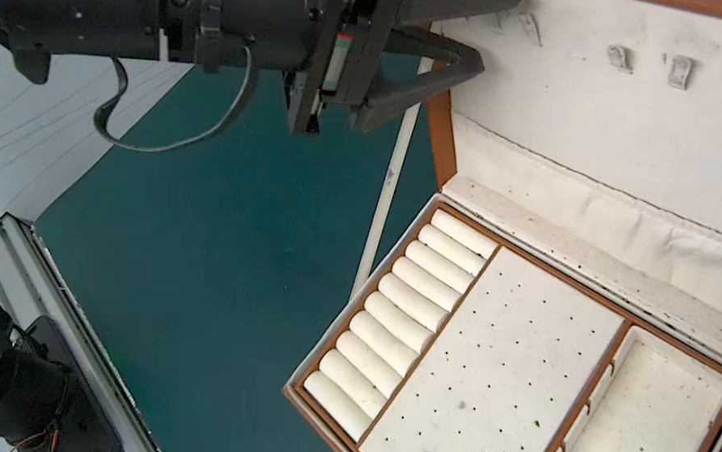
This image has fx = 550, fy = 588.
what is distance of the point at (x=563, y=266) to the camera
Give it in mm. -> 343 millimeters.
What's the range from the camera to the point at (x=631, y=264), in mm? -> 324 millimeters.
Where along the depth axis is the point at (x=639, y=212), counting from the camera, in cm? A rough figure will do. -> 30 centimeters.
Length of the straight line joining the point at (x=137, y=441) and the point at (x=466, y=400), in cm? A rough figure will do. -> 30 centimeters.
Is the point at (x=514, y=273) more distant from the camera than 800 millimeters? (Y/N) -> N.
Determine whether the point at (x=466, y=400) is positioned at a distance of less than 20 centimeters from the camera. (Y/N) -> N.
